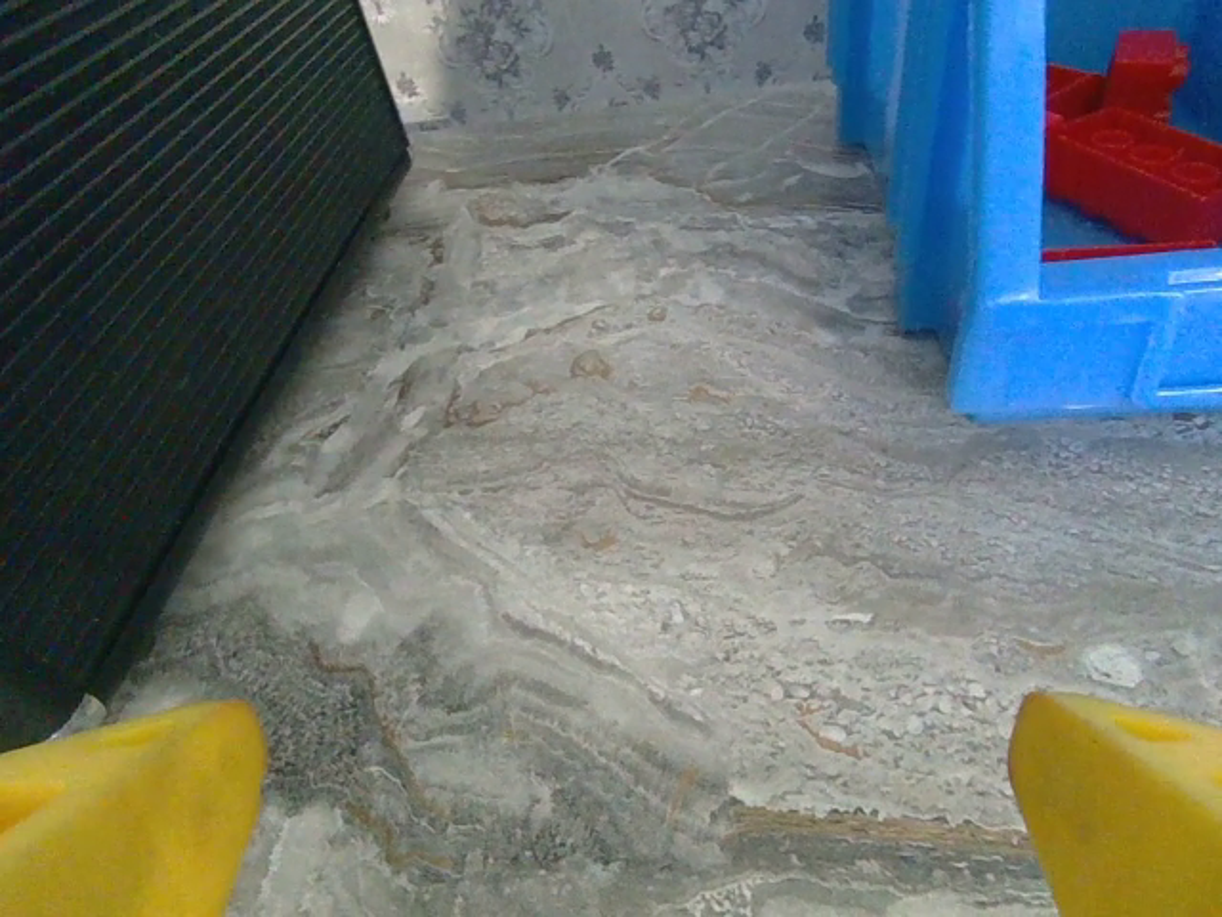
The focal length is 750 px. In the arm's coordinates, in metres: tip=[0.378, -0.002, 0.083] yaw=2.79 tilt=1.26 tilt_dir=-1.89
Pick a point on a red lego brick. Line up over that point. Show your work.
Red lego brick: pixel (1148, 71)
Going straight down, the gripper lands at: (674, 906)
Offset right in the picture ≈ 0.192 m
Offset up in the picture ≈ 0.258 m
Picture right, in the arm's axes = (cos(yaw), sin(yaw)) = (cos(2.79), sin(2.79)) = (-0.939, 0.344)
Picture up, in the arm's axes = (-sin(yaw), cos(yaw)) = (-0.344, -0.939)
Move = offset right · picture right + offset up · picture up = 0.192 · (-0.939, 0.344) + 0.258 · (-0.344, -0.939) = (-0.269, -0.176) m
Target = tip + move = (0.378, -0.002) + (-0.269, -0.176) = (0.109, -0.178) m
Length of the move = √((-0.269)² + (-0.176)²) = 0.321 m
Lined up before the move (within 0.02 m)? 0.321 ≥ 0.02, so no
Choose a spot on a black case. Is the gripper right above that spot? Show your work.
Black case: pixel (201, 151)
Going straight down, the gripper lands at: (674, 906)
Offset right in the picture ≈ -0.121 m
Offset up in the picture ≈ 0.171 m
Picture right, in the arm's axes = (cos(yaw), sin(yaw)) = (cos(2.79), sin(2.79)) = (-0.939, 0.344)
Picture up, in the arm's axes = (-sin(yaw), cos(yaw)) = (-0.344, -0.939)
Move = offset right · picture right + offset up · picture up = -0.121 · (-0.939, 0.344) + 0.171 · (-0.344, -0.939) = (0.055, -0.202) m
Target = tip + move = (0.378, -0.002) + (0.055, -0.202) = (0.433, -0.204) m
Length of the move = √(0.055² + (-0.202)²) = 0.209 m
Lined up (within 0.02 m)? 0.209 ≥ 0.02, so no
